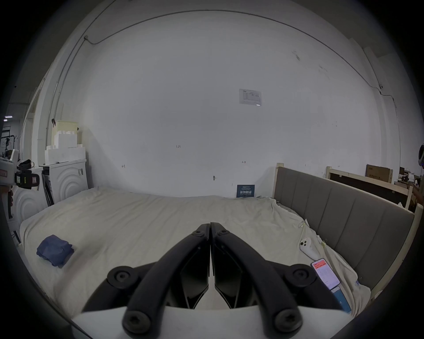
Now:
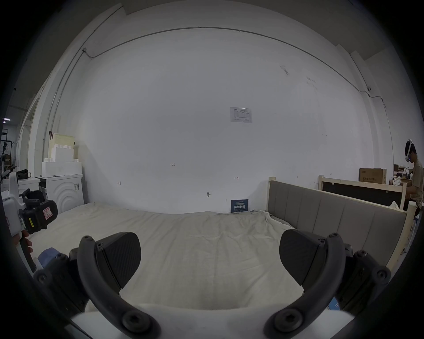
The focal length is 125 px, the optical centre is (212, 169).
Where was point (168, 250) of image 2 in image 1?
[171, 234]
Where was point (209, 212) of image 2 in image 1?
[214, 196]
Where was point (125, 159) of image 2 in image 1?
[129, 141]
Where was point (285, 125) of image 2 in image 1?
[295, 111]
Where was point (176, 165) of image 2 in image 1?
[182, 147]
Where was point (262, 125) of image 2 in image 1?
[272, 109]
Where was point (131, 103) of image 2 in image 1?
[136, 85]
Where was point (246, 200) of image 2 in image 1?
[253, 186]
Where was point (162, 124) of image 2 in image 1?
[168, 105]
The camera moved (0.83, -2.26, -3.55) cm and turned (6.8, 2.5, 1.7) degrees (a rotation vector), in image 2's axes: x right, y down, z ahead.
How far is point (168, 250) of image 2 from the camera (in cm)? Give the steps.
Same point in image 1: (171, 234)
Lens distortion: too large to triangulate
Estimated depth: about 54.6 cm
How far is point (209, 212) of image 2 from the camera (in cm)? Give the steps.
Same point in image 1: (214, 196)
Lens distortion: small
Without the rotation = (214, 196) rotated by (-6.8, -2.5, -1.7) degrees = (210, 212)
Disparity in x = 210 - 209 = 1 px, too small to triangulate
Estimated depth: about 114.1 cm
